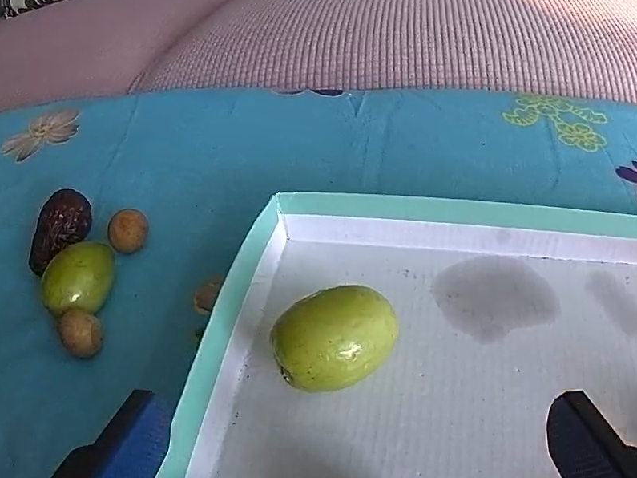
Does the right half of the photo contain more or less of the small tan fruit at pixel [127, 227] than the left half? less
Which direction, right or left as seen by the camera, moves the small tan fruit at pixel [127, 227] horizontally farther from the green fruit at pixel [332, 339]? left
Assuming the green fruit at pixel [332, 339] and the small tan fruit at pixel [127, 227] were identical in real size, which would cover fewer pixels, the small tan fruit at pixel [127, 227] or the green fruit at pixel [332, 339]? the small tan fruit
With y measured upward from the image's bottom edge, is the y of the small tan fruit at pixel [127, 227] greater than the y of the green fruit at pixel [332, 339]? yes
